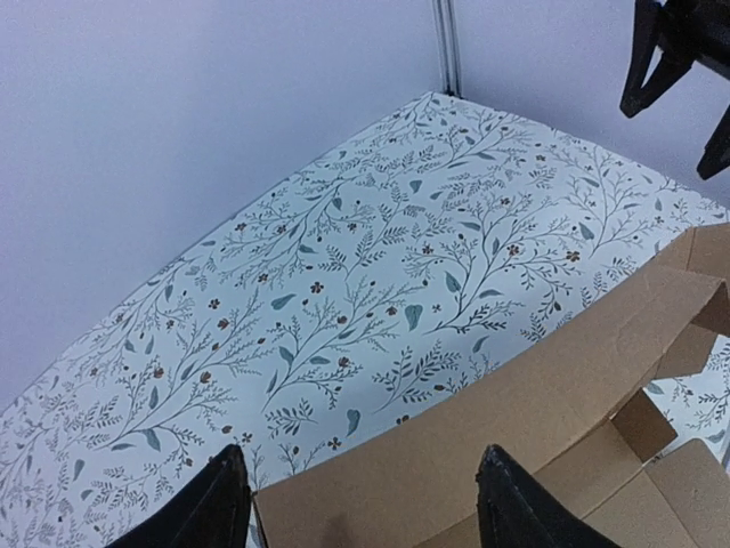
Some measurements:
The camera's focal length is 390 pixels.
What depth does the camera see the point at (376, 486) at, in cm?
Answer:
approx. 13.1 cm
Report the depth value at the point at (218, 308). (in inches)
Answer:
approx. 18.9 in
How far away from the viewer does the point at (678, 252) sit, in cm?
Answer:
approx. 20.3 cm
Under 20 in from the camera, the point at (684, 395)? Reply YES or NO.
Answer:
YES
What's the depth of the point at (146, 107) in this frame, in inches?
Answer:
approx. 16.9 in
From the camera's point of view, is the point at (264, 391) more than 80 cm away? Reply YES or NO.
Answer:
NO
